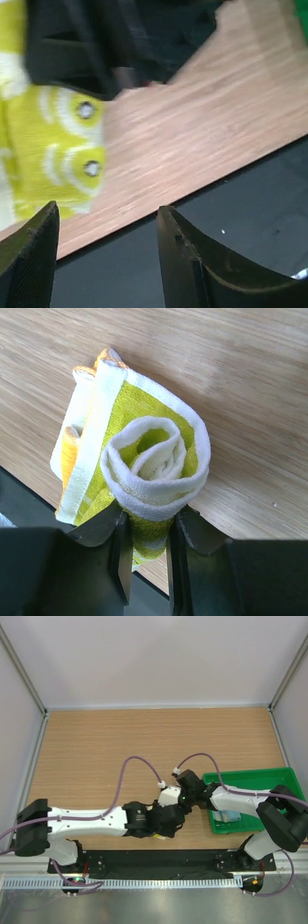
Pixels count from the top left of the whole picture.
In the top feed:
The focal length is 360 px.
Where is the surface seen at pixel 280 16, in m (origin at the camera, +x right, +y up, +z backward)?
(0.086, 0.093, -0.259)

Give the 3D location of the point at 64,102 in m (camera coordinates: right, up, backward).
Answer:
(-0.048, 0.028, -0.191)

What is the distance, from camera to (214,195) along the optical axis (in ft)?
0.891

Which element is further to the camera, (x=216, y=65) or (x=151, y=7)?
(x=216, y=65)

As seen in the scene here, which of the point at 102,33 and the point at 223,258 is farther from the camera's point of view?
the point at 102,33

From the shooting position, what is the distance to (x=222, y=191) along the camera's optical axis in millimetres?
273

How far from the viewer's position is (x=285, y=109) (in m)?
0.276

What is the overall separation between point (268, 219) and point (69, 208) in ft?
0.527

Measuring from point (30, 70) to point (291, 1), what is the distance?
0.602 feet

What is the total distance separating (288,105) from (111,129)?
0.132 metres

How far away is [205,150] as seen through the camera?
0.866ft

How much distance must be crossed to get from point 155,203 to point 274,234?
0.102 metres

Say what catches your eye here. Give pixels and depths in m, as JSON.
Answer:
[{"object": "black base plate", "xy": [266, 224], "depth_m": 0.288}]

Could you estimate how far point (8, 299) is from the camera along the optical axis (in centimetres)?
7.3

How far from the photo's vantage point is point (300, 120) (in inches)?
11.07

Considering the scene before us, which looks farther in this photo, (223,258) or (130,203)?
(130,203)

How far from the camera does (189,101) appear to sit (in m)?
0.252

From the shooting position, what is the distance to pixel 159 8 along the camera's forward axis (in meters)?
0.121
